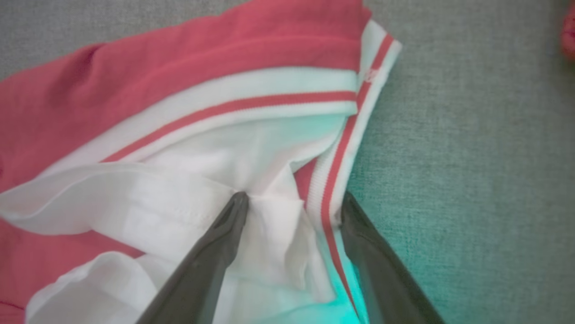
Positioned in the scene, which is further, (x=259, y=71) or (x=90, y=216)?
(x=90, y=216)

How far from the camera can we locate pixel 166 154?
0.097 metres

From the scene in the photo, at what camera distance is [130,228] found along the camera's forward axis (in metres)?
0.101

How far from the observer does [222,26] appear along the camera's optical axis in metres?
0.083

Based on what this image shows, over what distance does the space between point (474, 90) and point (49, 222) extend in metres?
0.205

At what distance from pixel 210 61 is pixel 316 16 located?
0.043m

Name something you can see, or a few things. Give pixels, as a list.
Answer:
- striped collar band [332, 180]

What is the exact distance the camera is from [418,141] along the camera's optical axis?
92mm

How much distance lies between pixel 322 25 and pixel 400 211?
80mm

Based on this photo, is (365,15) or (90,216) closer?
(365,15)

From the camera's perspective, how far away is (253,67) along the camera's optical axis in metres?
0.082

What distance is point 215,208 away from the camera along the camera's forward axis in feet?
0.315

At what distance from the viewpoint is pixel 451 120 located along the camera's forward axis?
90mm

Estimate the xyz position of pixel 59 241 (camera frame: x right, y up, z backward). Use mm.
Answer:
(-124, -34, -114)

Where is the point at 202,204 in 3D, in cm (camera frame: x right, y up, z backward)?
(-3.7, -1.1, -9.5)

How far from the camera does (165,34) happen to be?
0.286 ft

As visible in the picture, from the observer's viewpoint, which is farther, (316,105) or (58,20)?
(58,20)

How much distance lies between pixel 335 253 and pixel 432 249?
0.138 feet
